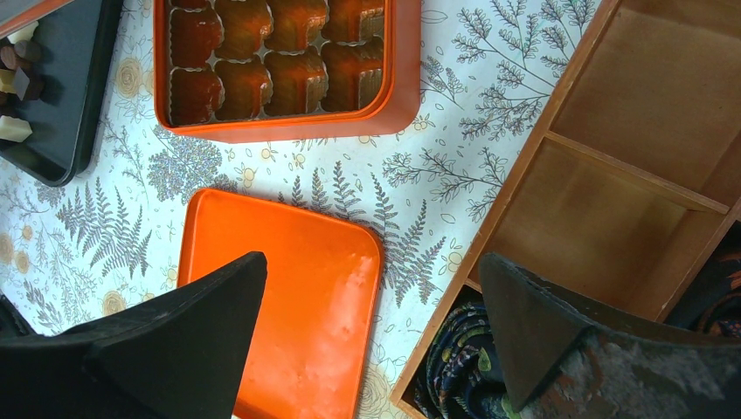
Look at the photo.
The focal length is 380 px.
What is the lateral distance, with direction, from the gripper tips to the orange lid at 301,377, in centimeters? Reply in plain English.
The left-right offset of the orange lid at 301,377 with respect to the end effector is 5.7 cm left.

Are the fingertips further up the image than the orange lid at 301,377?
Yes.

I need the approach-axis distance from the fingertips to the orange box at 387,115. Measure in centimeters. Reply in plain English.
Depth-wise, along the approach, the orange box at 387,115 lies in front of the fingers by 10.7 cm.

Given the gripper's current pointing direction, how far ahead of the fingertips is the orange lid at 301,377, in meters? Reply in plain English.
For the fingertips to be even with the orange lid at 301,377, the arm must advance 0.010 m.

